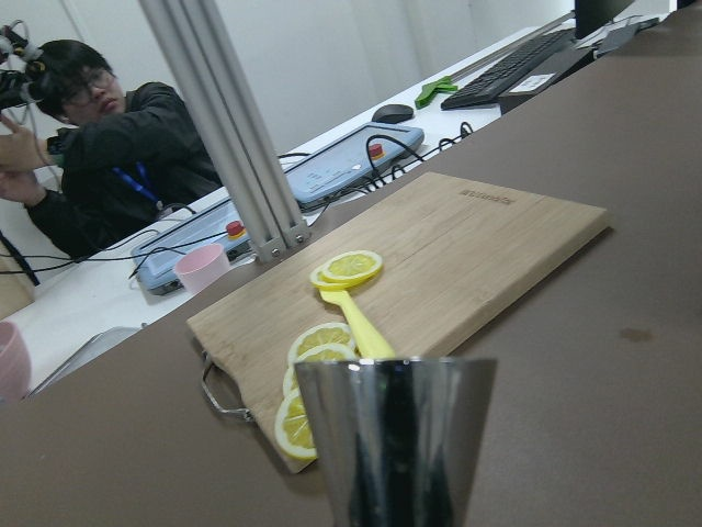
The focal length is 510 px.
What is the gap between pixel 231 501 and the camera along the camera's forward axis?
331 mm

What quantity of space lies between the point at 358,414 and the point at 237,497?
9.98 inches

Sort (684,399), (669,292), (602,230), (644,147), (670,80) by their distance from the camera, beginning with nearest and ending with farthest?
(684,399)
(669,292)
(602,230)
(644,147)
(670,80)

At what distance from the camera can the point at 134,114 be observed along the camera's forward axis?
4.357 feet

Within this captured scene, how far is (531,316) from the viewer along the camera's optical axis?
382mm

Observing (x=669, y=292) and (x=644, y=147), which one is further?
(x=644, y=147)

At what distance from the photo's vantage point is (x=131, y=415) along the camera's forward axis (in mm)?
442

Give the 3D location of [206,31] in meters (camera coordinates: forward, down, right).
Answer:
(0.486, -0.224, -0.138)

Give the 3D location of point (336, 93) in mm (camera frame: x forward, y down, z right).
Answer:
(2720, -919, -83)

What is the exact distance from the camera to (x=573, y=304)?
0.378m

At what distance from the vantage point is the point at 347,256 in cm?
49.6

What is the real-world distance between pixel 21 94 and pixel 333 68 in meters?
1.891

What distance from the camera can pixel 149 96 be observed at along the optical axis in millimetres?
1395

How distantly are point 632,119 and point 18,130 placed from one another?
117.1 cm

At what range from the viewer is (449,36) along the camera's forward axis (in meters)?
2.352

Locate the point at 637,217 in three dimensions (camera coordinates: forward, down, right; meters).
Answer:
(0.439, -0.042, 0.247)

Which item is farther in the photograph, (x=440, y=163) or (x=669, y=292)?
(x=440, y=163)

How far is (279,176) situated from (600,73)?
533mm

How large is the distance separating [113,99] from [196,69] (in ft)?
3.451

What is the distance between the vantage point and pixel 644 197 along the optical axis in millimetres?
462

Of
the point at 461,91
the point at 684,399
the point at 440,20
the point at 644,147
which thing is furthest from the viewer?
the point at 440,20

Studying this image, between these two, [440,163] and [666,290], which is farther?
[440,163]

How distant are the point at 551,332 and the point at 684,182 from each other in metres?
0.224
